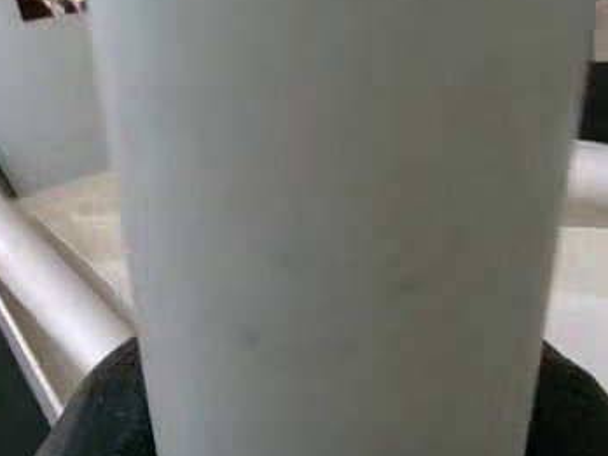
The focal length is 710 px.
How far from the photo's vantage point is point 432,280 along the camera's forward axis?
0.172 feet

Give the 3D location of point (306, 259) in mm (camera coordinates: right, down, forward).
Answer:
(0, 2, 51)

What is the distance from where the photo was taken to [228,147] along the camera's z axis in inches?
2.03

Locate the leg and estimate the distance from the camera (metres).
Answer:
(331,212), 0.051 metres

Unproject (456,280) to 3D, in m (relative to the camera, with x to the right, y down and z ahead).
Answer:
(0.011, 0.004, 0.053)

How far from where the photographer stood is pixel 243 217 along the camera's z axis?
52 mm

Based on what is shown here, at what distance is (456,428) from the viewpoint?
5.6 cm

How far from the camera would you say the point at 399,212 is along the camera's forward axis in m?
0.051

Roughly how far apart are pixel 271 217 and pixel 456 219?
0.013 metres

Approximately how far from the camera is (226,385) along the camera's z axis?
2.14 inches

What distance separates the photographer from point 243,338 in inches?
2.09

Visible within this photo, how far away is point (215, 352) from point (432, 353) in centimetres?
1.6

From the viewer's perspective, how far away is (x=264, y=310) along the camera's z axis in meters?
0.052
